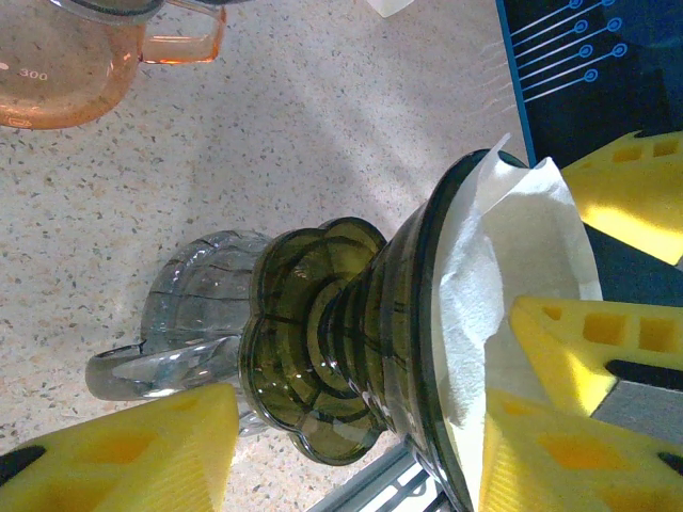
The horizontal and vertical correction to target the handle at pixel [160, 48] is 4in to the left and 3in up.
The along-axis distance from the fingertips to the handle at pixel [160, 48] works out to 6in.
